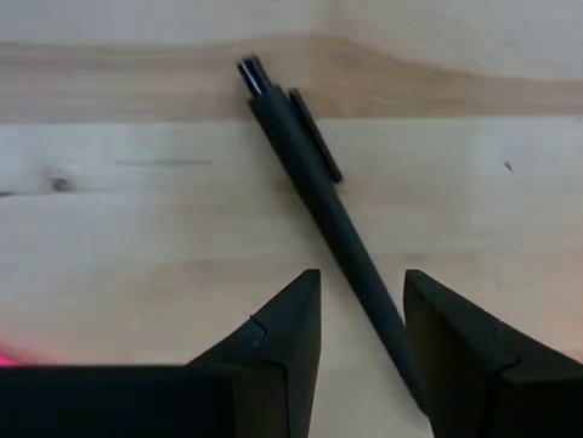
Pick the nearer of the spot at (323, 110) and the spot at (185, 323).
spot at (323, 110)
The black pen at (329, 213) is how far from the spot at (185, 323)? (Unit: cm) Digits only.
6.2
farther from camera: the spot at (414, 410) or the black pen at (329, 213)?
spot at (414, 410)
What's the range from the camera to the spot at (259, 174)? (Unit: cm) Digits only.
11.9
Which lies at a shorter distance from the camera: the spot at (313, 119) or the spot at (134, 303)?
spot at (313, 119)
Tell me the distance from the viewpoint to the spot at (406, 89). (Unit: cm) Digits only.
11.0
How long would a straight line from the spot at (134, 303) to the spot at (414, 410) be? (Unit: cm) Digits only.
11.0
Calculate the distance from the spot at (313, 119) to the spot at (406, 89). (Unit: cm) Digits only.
2.8
